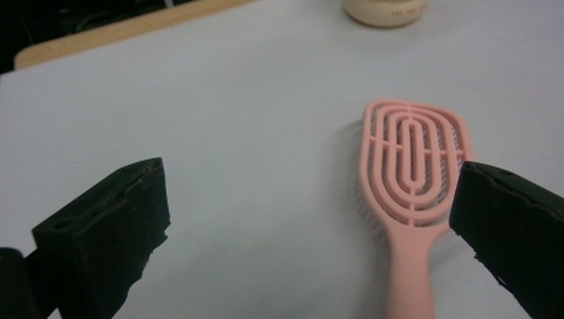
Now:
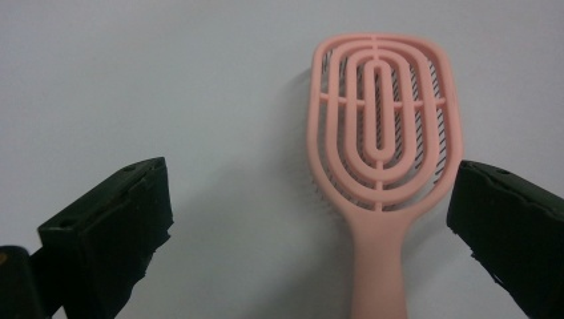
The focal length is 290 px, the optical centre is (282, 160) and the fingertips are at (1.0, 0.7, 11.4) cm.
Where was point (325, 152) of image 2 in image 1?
[372, 178]
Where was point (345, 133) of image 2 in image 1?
[387, 166]
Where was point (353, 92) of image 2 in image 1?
[393, 138]
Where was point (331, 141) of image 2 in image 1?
[377, 171]
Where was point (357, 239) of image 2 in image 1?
[393, 247]
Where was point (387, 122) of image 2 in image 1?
[419, 162]
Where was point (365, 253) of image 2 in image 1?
[400, 259]
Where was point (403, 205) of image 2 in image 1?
[430, 224]
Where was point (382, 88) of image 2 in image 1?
[415, 138]
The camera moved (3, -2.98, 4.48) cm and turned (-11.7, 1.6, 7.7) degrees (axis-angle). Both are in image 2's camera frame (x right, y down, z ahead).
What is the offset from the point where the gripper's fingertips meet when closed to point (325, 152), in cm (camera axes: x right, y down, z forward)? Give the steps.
Match in image 1: (372, 178)
Lens distortion: small
Corrected for the turn = (372, 178) rotated by (11.7, -1.6, -7.7) degrees = (362, 107)
Disparity in y = 107 − 152 = -45 px
Pixels from centre = 107 − 160 = -53 px
Depth = (focal length × move down − pixels from centre × move ahead) ÷ disparity = (290 × (-2.98) − (-53) × 4.48) ÷ (-45) = (-864.2 − (-237.44)) ÷ (-45) = -626.76 ÷ (-45) = 13.9 cm
Right of the camera = (x − centre x) × depth ÷ focal length = (325 − 282) × 13.9 ÷ 290 = 2.1 cm
Down from the camera = (y − centre y) × depth ÷ focal length = (152 − 160) × 13.9 ÷ 290 = -0.4 cm
Offset = (right, down, depth) − fingertips = (2.1, -0.4, 13.9) − (1.0, 0.7, 11.4) = (1.1, -1.1, 2.5) cm
Between the fingers? no
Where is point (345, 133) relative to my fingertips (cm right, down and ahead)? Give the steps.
Match in image 1: (387, 166)
Lens distortion: small
Corrected for the turn = (387, 166) rotated by (11.7, -1.6, -7.7) degrees = (376, 93)
Disparity in y = 93 − 133 = -40 px
Pixels from centre = 93 − 160 = -67 px
Depth = (focal length × move down − pixels from centre × move ahead) ÷ disparity = (290 × (-2.98) − (-67) × 4.48) ÷ (-40) = (-864.2 − (-300.16)) ÷ (-40) = -564.04 ÷ (-40) = 14.1 cm
Right of the camera = (x − centre x) × depth ÷ focal length = (345 − 282) × 14.1 ÷ 290 = 3.1 cm
Down from the camera = (y − centre y) × depth ÷ focal length = (133 − 160) × 14.1 ÷ 290 = -1.3 cm
Offset = (right, down, depth) − fingertips = (3.1, -1.3, 14.1) − (1.0, 0.7, 11.4) = (2.1, -2.0, 2.7) cm
Between the fingers? no
